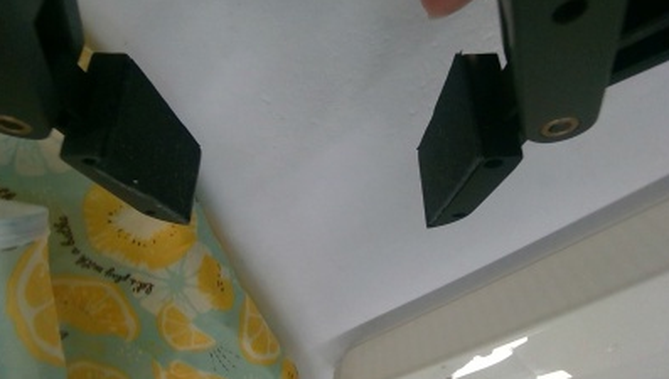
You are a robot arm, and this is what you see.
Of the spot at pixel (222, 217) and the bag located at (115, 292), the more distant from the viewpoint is the spot at pixel (222, 217).
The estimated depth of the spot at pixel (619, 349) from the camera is 24 centimetres.
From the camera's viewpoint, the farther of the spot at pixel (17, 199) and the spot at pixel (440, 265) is the spot at pixel (440, 265).
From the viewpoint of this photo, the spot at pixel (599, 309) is 22 centimetres away.
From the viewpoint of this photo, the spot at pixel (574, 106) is 7 centimetres away.
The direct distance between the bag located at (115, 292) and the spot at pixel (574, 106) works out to 18 centimetres.
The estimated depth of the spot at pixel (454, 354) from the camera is 19 centimetres.
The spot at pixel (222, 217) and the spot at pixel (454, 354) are 14 centimetres apart.
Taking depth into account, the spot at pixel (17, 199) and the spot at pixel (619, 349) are 34 centimetres apart.
